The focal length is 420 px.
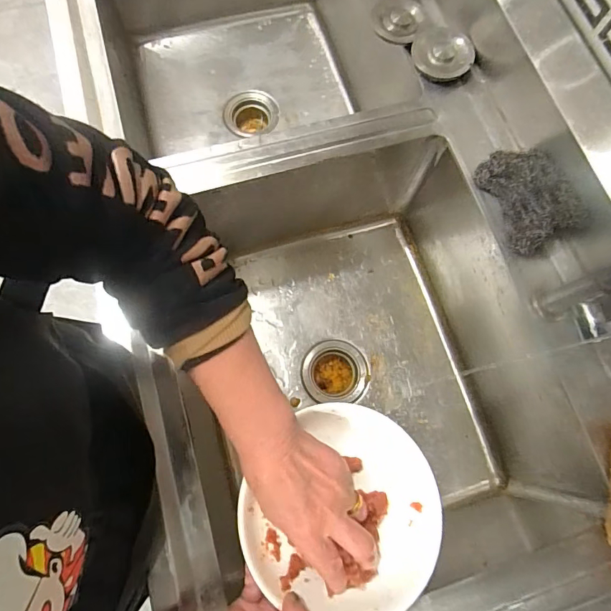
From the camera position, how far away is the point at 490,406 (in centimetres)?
68.3

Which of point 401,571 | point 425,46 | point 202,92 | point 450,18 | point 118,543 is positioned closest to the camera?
point 118,543

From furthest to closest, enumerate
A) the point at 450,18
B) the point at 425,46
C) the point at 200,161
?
the point at 450,18
the point at 425,46
the point at 200,161

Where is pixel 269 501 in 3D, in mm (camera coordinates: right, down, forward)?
(-29, 155, 336)

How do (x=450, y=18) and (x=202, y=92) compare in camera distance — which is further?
(x=202, y=92)

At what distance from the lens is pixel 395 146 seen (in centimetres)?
56.2

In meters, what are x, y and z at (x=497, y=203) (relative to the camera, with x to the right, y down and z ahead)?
(0.239, -0.128, 0.528)

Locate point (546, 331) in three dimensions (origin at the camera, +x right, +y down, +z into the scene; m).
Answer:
(0.289, 0.031, 0.513)

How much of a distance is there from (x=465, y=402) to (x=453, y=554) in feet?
0.89

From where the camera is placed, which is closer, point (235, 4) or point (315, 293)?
point (315, 293)

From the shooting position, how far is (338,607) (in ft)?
1.17

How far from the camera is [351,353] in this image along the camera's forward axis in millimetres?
727

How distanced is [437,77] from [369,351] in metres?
0.43

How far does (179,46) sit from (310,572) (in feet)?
3.19

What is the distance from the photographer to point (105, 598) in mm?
294

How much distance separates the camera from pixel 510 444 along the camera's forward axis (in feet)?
2.15

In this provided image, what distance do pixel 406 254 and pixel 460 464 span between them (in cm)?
36.6

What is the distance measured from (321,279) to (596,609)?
54.3 cm

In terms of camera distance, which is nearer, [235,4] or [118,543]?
[118,543]

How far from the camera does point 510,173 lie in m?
0.52

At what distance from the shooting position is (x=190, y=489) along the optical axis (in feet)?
1.41

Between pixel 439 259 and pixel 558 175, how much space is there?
0.22m

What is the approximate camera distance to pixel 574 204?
48.4cm
